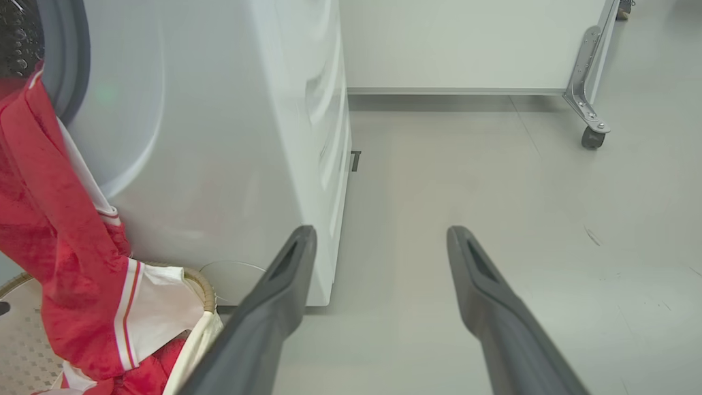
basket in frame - yes
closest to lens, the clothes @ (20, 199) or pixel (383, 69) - the clothes @ (20, 199)
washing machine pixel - (218, 130)
